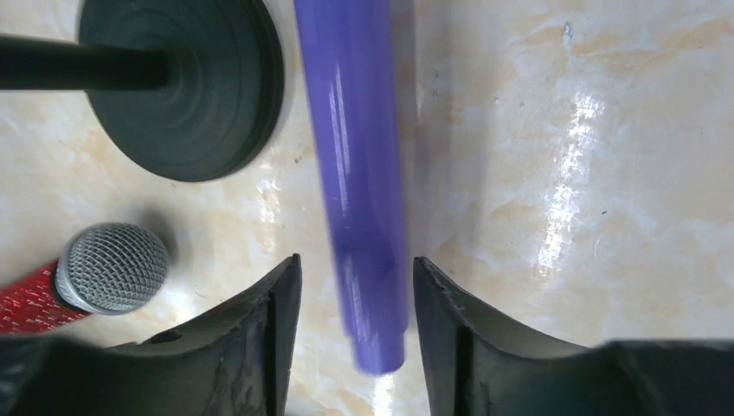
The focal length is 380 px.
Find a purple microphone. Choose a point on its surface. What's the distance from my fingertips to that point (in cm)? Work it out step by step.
Where the fingertips would meet: at (357, 262), depth ≈ 14.9 cm
Purple microphone: at (343, 26), depth ≈ 12.3 cm
Ahead = object depth − fingertip depth = 12.3 − 14.9 = -2.6 cm
Right of the fingertips ≈ -0.4 cm
Down from the fingertips ≈ -8.1 cm
Distance = √(ahead² + right² + down²) = √((-2.6)² + (-0.4)² + (-8.1)²) = 8.5 cm
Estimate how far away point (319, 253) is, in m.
0.20
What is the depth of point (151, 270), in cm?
20.4
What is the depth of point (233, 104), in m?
0.17
